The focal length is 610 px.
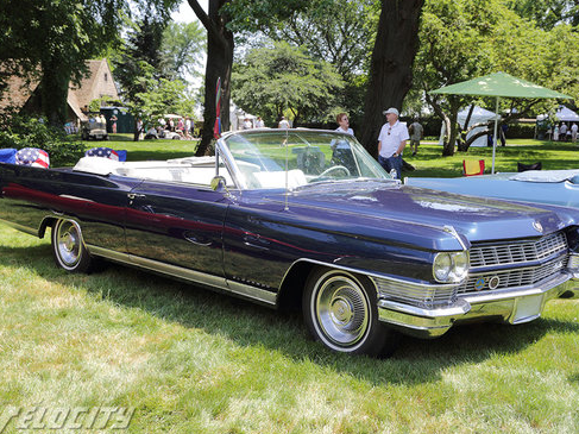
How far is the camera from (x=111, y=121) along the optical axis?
47814 millimetres

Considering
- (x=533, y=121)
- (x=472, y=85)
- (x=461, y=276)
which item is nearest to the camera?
(x=461, y=276)

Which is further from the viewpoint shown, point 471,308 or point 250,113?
point 250,113

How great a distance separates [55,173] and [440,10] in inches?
700

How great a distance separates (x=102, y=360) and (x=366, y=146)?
10.3 metres

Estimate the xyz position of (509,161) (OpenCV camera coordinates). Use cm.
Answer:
(783, -199, 2149)

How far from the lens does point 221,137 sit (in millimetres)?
4706

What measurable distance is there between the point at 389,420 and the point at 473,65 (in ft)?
65.9

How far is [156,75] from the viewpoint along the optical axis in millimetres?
52434

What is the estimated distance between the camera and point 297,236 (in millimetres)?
3826

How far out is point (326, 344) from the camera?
387 cm

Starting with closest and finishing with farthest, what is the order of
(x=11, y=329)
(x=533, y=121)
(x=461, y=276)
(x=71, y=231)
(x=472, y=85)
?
1. (x=461, y=276)
2. (x=11, y=329)
3. (x=71, y=231)
4. (x=472, y=85)
5. (x=533, y=121)

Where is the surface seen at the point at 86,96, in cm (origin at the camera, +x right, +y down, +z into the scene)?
(-1706, -1009, 5211)

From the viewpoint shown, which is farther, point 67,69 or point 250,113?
point 250,113

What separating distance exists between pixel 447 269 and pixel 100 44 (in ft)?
55.3

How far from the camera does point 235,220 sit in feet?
13.7

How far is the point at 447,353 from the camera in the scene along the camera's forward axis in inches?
153

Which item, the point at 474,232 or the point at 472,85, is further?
the point at 472,85

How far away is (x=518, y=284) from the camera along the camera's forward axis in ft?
12.0

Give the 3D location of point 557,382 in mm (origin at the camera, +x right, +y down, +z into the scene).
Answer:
(1523, 941, 3420)

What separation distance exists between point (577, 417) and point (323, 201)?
197cm

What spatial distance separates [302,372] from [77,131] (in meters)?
42.8

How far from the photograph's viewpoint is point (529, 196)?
6.03 m
